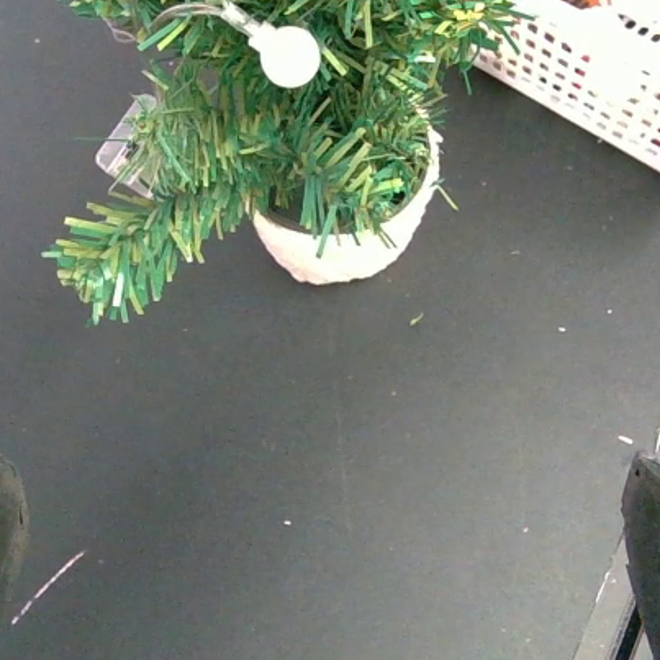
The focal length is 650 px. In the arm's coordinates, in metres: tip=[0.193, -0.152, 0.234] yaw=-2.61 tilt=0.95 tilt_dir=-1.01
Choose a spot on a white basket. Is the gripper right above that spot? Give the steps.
White basket: pixel (613, 74)
Spot straight below the gripper: (352, 581)
Error right in the picture ~ 0.138 m
Error up in the picture ~ 0.229 m
Picture right, in the arm's axes = (cos(yaw), sin(yaw)) = (cos(-2.61), sin(-2.61)) = (-0.862, -0.507)
Picture up, in the arm's axes = (-sin(yaw), cos(yaw)) = (0.507, -0.862)
Move = error right * picture right + error up * picture up = 0.138 * (-0.862, -0.507) + 0.229 * (0.507, -0.862) = (-0.003, -0.267) m
Target = tip + move = (0.193, -0.152) + (-0.003, -0.267) = (0.190, -0.419) m
Distance to move = sqrt((-0.003)**2 + (-0.267)**2) = 0.267 m
Lined up (within 0.02 m)? 0.267 >= 0.02, so no
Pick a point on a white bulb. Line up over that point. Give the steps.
White bulb: pixel (290, 53)
Spot straight below the gripper: (352, 581)
Error right in the picture ~ -0.011 m
Error up in the picture ~ 0.111 m
Picture right, in the arm's axes = (cos(yaw), sin(yaw)) = (cos(-2.61), sin(-2.61)) = (-0.862, -0.507)
Picture up, in the arm's axes = (-sin(yaw), cos(yaw)) = (0.507, -0.862)
Move = error right * picture right + error up * picture up = -0.011 * (-0.862, -0.507) + 0.111 * (0.507, -0.862) = (0.066, -0.090) m
Target = tip + move = (0.193, -0.152) + (0.066, -0.090) = (0.259, -0.242) m
Distance to move = sqrt(0.066**2 + (-0.090)**2) = 0.112 m
Lined up to begin with (within 0.02 m)? 0.112 >= 0.02, so no
